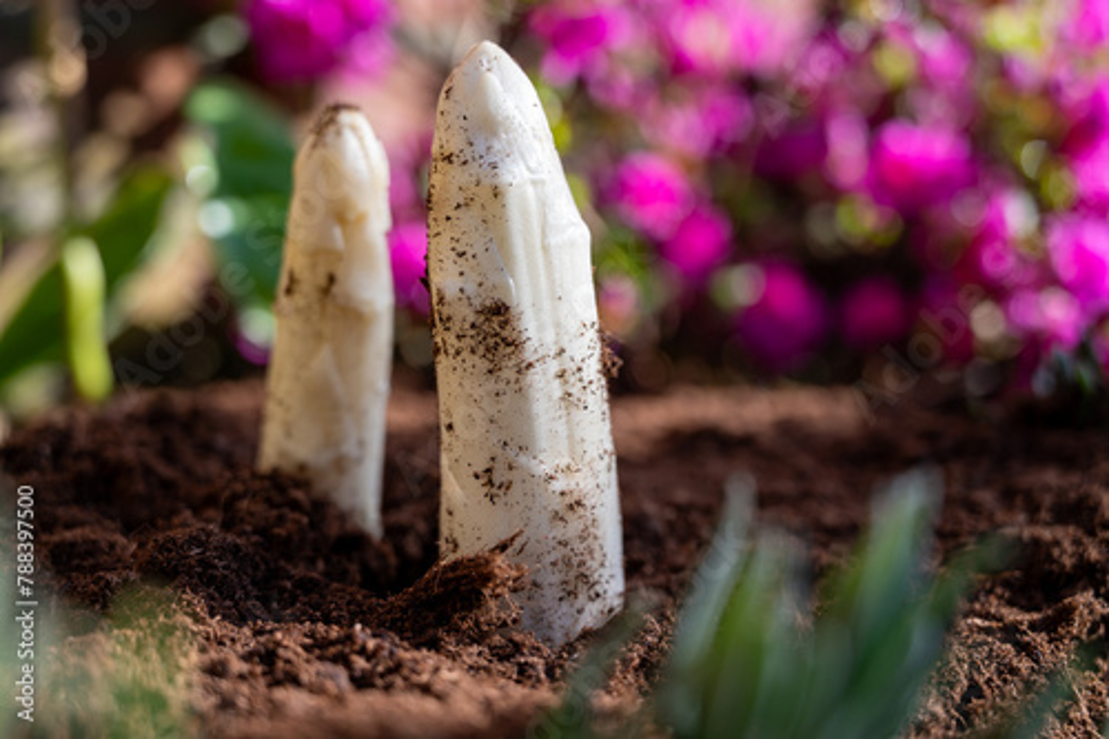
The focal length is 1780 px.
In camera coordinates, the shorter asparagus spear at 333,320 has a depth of 12.3 in.
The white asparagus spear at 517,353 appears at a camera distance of 11.0 in.
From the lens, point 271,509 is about 12.1 in away.
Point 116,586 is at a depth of 11.2 in.
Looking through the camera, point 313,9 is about 17.1 in away.
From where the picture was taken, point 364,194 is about 12.0 in away.
